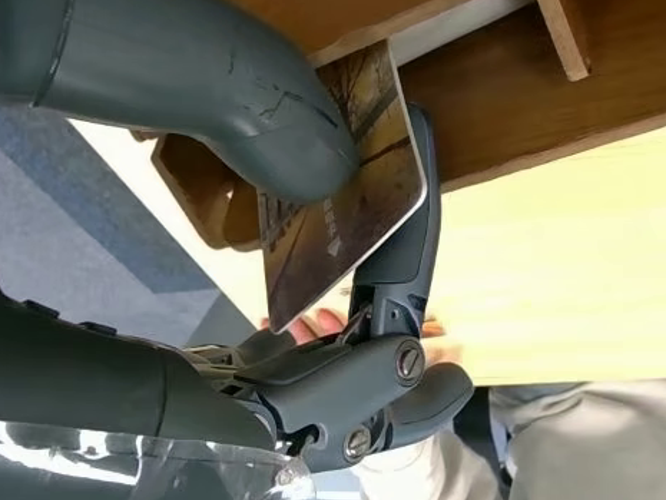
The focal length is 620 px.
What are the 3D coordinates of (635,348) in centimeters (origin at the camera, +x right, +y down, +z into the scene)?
(23.2, 7.6, 46.6)

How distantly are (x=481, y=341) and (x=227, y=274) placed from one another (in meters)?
0.206

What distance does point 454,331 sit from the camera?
1.568ft

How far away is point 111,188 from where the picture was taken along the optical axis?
160.6 cm

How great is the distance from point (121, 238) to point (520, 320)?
1.535 metres

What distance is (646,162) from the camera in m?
0.305

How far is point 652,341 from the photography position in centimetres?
45.5

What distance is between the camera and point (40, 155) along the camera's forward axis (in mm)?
1527

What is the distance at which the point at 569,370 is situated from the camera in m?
0.510

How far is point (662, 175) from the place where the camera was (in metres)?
0.311

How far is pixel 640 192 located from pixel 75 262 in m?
1.861

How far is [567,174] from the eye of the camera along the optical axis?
320 mm

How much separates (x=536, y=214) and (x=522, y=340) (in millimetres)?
158

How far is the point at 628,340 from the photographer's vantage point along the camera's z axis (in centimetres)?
45.7

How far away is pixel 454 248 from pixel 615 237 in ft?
0.312

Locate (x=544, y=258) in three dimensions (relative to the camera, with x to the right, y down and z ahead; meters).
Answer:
(0.134, 0.005, 0.386)

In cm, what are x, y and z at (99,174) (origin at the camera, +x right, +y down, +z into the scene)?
(-58.4, -19.2, 156.1)
